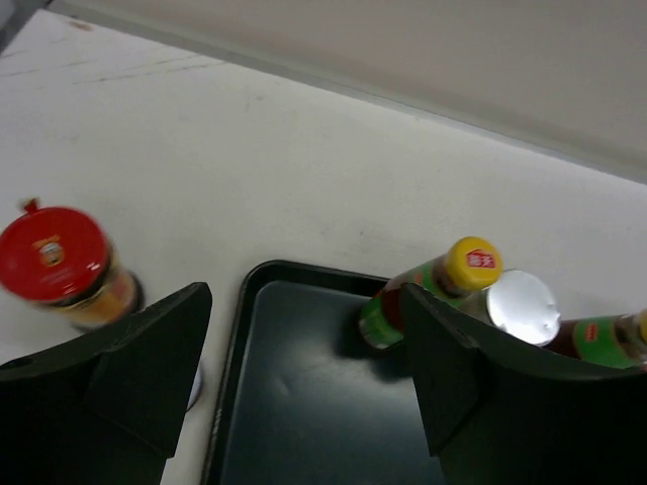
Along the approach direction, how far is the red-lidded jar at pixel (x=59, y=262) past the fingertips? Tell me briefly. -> 2.7 inches.
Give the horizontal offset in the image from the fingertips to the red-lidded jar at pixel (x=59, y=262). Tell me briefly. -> I'd say 6.2 inches to the left.
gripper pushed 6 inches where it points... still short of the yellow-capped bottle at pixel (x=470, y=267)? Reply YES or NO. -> NO
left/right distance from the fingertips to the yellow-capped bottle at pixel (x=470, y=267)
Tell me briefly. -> About 3.9 inches to the right, I think.
